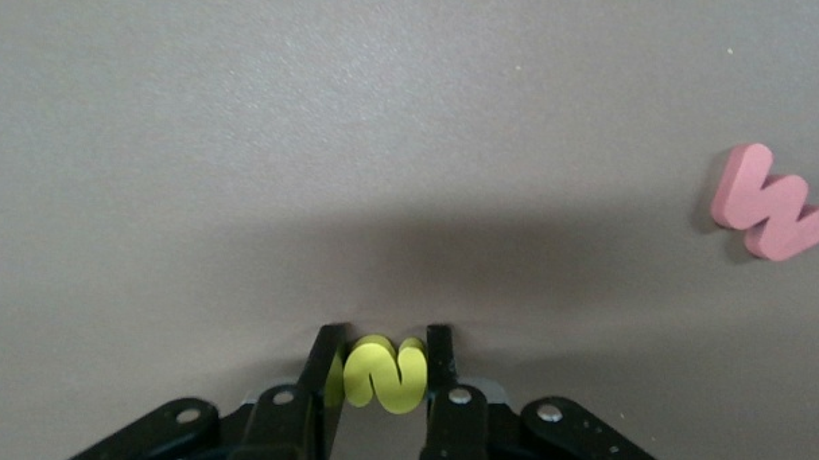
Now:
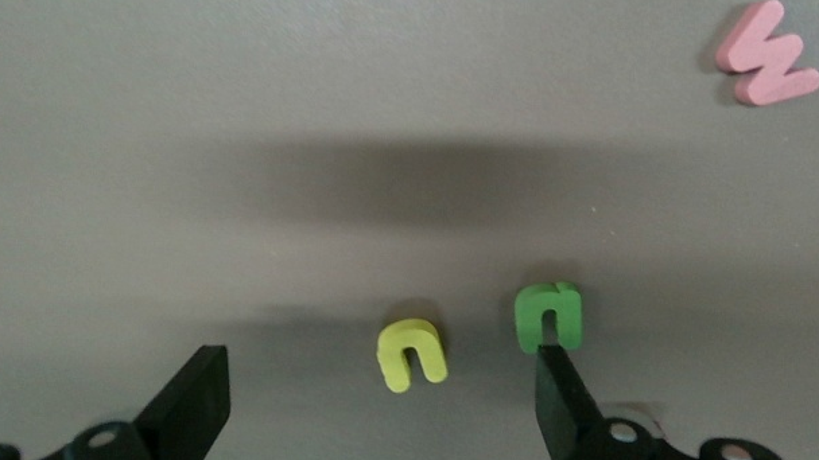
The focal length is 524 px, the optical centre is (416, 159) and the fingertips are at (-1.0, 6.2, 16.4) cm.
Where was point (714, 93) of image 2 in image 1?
[723, 252]
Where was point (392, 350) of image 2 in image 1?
out of view
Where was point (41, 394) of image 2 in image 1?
out of view
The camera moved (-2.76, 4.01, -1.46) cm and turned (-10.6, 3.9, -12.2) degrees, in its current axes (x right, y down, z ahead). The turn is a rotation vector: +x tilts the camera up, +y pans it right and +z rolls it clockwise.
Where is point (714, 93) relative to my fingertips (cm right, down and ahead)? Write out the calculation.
In image 1: (723, 252)
Lens distortion: small
Without the rotation = (723, 252) rotated by (10.6, -3.9, 12.2) degrees = (655, 208)
Disparity in y = 208 - 93 = 115 px
Pixels from centre = 208 - 159 = 49 px
Depth = (focal length · move down - pixels from centre · move ahead) / disparity = (524 · 4.01 - 49 · (-1.46)) / 115 = (2101.24 - (-71.54)) / 115 = 2172.78 / 115 = 18.9 cm
Right of the camera ≈ 10.9 cm
Down from the camera ≈ -2.4 cm
From the fingertips = (right, down, depth) - fingertips = (10.9, -2.4, 18.9) - (-1.0, 6.2, 16.4) = (11.9, -8.6, 2.5) cm
Would closing now pinch that exact spot? no
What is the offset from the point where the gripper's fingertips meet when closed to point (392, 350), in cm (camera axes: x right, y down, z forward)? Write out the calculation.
In image 1: out of view, so can't triangulate
Depth by eye ≈ 19.4 cm
Right of the camera = (x - centre x) · depth / focal length = (392 - 416) · 19.4 / 524 = -0.9 cm
Down from the camera = (y - centre y) · depth / focal length = (350 - 159) · 19.4 / 524 = 7.1 cm
From the fingertips = (right, down, depth) - fingertips = (-0.9, 7.1, 19.4) - (-1.0, 6.2, 16.4) = (0.1, 0.9, 3.0) cm
Would closing now pinch that exact spot? no
